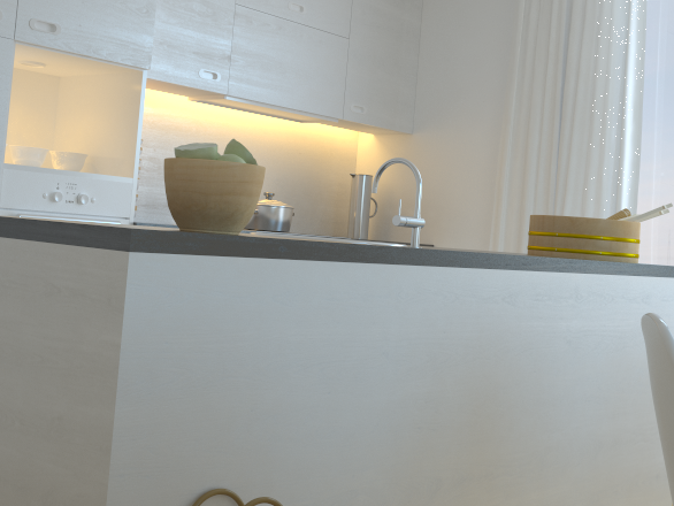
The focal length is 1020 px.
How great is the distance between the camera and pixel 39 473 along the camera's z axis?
6.07 feet

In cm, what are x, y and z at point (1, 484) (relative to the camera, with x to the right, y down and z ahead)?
(-62, 43, 193)

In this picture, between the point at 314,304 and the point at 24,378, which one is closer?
the point at 24,378

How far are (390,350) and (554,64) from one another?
3073 millimetres

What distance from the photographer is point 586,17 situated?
4.84 m

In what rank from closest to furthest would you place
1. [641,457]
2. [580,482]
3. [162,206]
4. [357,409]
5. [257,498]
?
[257,498], [357,409], [580,482], [641,457], [162,206]

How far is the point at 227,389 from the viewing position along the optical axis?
1911 mm

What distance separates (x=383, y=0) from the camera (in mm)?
5328

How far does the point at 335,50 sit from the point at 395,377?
3061 millimetres

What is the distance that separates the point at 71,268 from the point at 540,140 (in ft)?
11.7

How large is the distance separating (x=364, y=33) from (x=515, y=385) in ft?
9.67

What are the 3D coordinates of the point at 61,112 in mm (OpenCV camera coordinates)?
(-1168, -598, 4300)

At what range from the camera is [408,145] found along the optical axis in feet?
18.4

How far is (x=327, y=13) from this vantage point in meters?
5.00

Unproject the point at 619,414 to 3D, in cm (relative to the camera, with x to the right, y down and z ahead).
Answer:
(88, 50, 319)

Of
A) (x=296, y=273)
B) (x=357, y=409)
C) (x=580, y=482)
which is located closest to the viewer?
(x=296, y=273)

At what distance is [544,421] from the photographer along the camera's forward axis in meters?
2.83

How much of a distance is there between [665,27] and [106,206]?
275 cm

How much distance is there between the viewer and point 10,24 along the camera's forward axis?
3.49 meters

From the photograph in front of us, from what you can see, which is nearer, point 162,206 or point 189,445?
point 189,445

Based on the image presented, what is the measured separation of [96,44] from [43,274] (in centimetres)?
208

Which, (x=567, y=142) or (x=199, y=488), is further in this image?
(x=567, y=142)

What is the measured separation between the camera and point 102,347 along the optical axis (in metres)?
1.75
